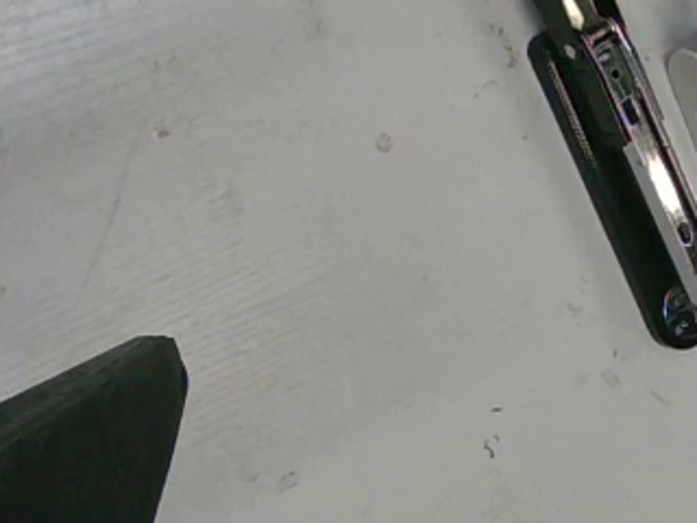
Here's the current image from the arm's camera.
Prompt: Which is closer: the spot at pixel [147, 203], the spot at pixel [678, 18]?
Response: spot at pixel [147, 203]

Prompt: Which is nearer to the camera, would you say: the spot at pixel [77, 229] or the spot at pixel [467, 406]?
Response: spot at pixel [77, 229]

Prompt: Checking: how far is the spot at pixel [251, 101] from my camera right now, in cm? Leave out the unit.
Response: 32.4

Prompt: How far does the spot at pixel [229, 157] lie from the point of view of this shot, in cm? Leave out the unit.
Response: 32.5

